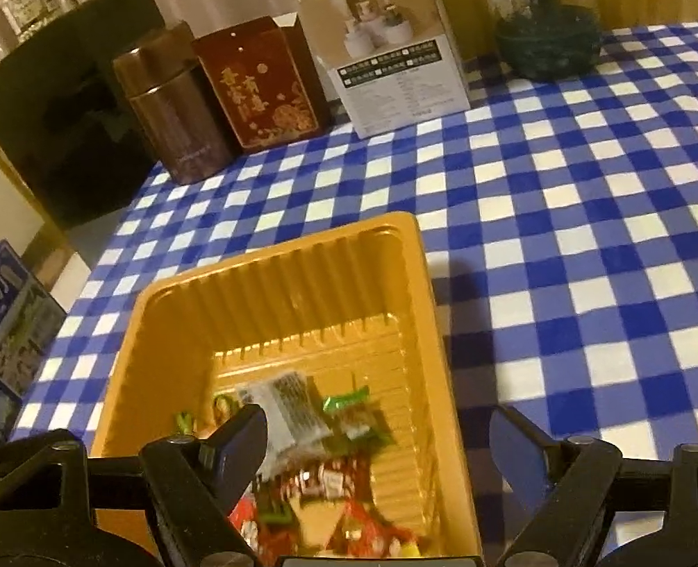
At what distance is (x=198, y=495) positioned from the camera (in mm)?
74

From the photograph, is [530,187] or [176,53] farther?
[176,53]

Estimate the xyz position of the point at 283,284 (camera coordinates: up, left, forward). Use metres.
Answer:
(-0.001, 0.046, 0.366)

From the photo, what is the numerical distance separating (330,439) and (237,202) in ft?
1.138

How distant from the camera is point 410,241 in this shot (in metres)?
0.320

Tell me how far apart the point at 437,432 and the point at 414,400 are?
0.075 meters

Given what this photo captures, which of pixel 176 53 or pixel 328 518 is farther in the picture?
pixel 176 53

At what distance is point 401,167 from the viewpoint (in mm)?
500

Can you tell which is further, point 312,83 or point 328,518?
point 312,83

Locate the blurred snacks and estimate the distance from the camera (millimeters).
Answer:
[311, 457], 278 millimeters

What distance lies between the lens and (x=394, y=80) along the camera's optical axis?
1.705ft

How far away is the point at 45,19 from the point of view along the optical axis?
0.752m

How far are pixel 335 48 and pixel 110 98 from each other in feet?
1.527

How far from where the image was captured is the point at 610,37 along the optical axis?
557 millimetres

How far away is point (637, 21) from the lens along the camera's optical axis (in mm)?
552

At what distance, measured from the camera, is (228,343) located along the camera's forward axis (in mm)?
391

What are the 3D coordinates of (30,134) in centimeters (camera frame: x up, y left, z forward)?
(27.9, 59.6, 81.3)

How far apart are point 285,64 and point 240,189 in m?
0.152
